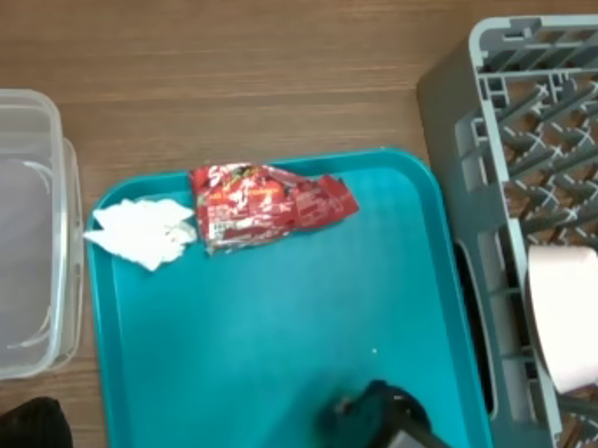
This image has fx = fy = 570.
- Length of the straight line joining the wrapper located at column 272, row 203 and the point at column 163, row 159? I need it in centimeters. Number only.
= 10.5
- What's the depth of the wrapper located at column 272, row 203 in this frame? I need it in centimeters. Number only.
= 47.8
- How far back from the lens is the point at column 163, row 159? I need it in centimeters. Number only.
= 50.0
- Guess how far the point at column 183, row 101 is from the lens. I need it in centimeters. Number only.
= 51.2
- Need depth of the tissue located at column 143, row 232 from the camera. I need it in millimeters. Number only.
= 458
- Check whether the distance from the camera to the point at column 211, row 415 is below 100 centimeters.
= Yes.
